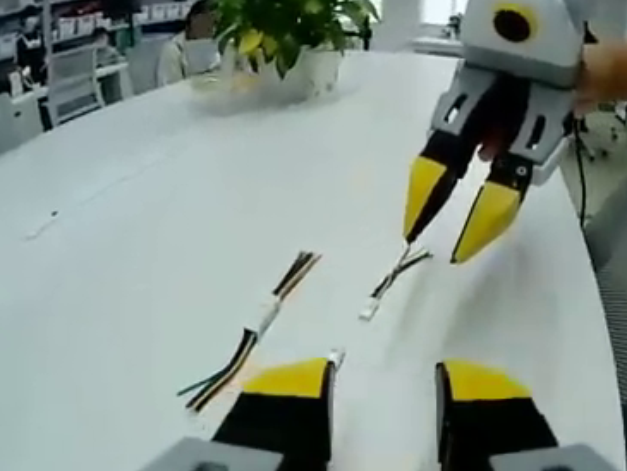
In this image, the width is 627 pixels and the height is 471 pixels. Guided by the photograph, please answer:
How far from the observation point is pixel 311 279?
11.15 inches

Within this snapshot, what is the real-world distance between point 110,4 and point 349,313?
4.963m

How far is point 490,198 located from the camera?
17.6 centimetres

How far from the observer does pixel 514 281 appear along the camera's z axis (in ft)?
0.840

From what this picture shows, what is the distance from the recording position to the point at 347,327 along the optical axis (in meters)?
0.240

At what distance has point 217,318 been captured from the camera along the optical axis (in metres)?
0.253

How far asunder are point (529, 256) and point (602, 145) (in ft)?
11.714

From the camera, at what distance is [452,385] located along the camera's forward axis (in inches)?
3.66

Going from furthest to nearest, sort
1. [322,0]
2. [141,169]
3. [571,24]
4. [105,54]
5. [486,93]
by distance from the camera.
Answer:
1. [105,54]
2. [322,0]
3. [141,169]
4. [486,93]
5. [571,24]

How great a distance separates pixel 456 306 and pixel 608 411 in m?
0.134

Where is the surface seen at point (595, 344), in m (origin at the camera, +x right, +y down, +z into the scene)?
(0.186, 0.084, 0.186)

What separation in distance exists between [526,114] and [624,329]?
185mm

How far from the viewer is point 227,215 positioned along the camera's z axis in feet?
1.224

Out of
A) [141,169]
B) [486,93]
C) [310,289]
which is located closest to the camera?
[486,93]

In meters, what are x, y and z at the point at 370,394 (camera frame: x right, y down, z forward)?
(0.029, 0.092, 0.194)

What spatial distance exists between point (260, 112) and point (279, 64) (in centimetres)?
10.6

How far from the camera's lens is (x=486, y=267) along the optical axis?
0.274 metres

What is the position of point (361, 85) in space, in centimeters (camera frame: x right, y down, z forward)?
(12.1, -40.6, 91.8)

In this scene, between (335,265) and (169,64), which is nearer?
(335,265)

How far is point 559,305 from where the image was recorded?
22.5 centimetres

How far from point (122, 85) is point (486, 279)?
3.339m

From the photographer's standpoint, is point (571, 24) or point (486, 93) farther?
point (486, 93)

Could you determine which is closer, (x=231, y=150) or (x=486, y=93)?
(x=486, y=93)
